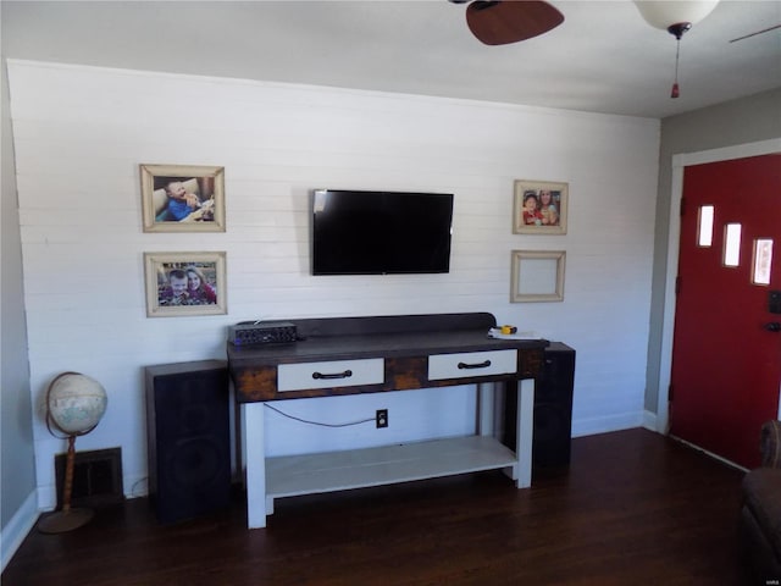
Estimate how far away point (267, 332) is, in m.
3.025
